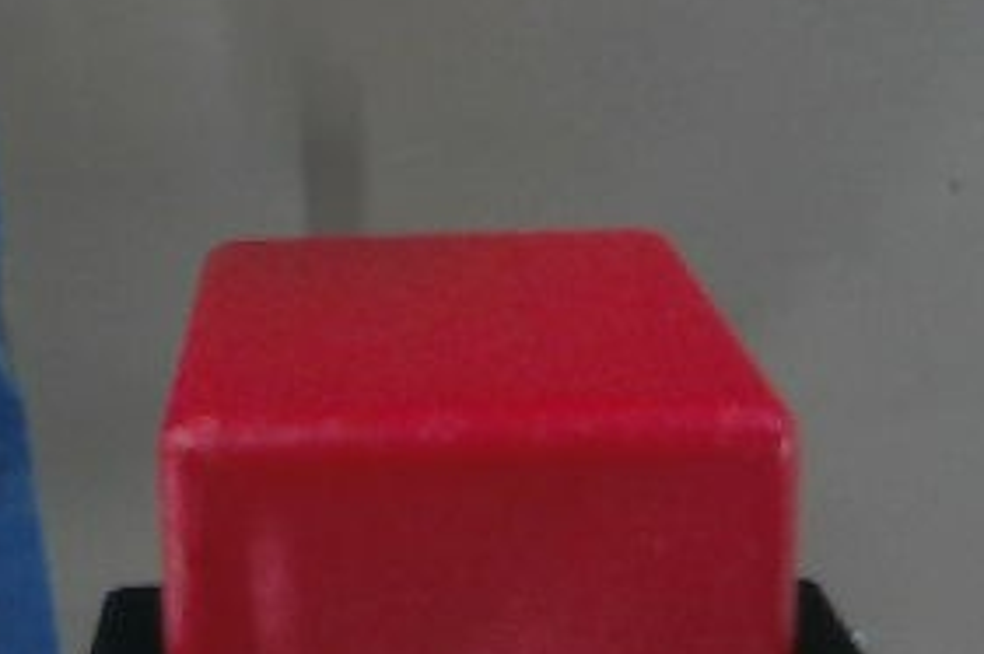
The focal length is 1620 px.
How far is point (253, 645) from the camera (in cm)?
13.3
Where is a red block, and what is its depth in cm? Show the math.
Location: (481, 470)
Edges: (166, 578), (789, 578)
Span in the image = 789 - 166 = 623 px
True span ≈ 5.1 cm
Depth = focal length * true span / span in the image = 1620 * 5.1 / 623 = 13.3 cm
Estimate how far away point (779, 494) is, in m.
0.133
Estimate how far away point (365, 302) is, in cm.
16.0
